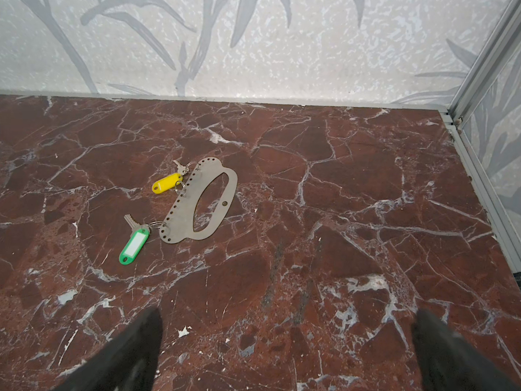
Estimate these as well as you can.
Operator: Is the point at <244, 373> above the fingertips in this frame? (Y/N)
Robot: N
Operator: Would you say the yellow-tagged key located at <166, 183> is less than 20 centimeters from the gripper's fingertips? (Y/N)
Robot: N
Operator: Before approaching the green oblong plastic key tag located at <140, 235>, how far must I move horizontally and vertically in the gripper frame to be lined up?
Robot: left by 19.9 centimeters, then down by 13.8 centimeters
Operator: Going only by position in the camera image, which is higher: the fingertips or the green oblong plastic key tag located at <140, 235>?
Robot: the green oblong plastic key tag located at <140, 235>
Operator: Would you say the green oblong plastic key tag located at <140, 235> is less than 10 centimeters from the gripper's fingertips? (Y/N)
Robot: N
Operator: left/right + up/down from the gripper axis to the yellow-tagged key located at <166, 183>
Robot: left by 18.4 centimeters, then down by 10.1 centimeters
